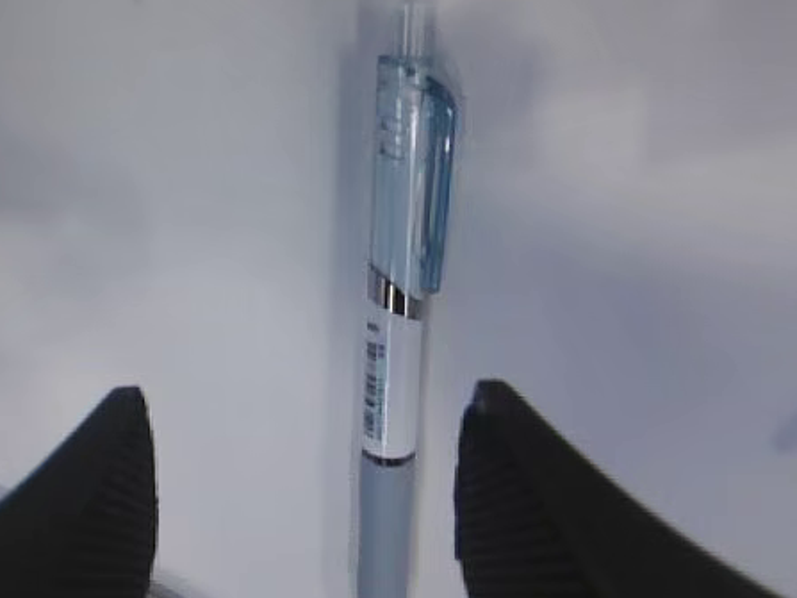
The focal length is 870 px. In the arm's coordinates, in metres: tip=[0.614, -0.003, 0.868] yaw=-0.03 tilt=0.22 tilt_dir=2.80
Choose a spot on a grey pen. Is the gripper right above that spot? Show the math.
Grey pen: at (414, 141)
Going straight down, the gripper lands at: (360, 237)
Error right in the image: about 0.009 m
Error up in the image: about 0.021 m
Image right, in the arm's axes = (cos(yaw), sin(yaw)) = (cos(-0.03), sin(-0.03)) = (1.000, -0.030)
Image up, in the arm's axes = (-sin(yaw), cos(yaw)) = (0.030, 1.000)
Move = error right * image right + error up * image up = 0.009 * (1.000, -0.030) + 0.021 * (0.030, 1.000) = (0.010, 0.021) m
New position = tip + move = (0.614, -0.003) + (0.010, 0.021) = (0.624, 0.018) m
Distance to move = sqrt(0.010^2 + 0.021^2) = 0.023 m
Lined up (within 0.02 m)? 0.023 >= 0.02, so no
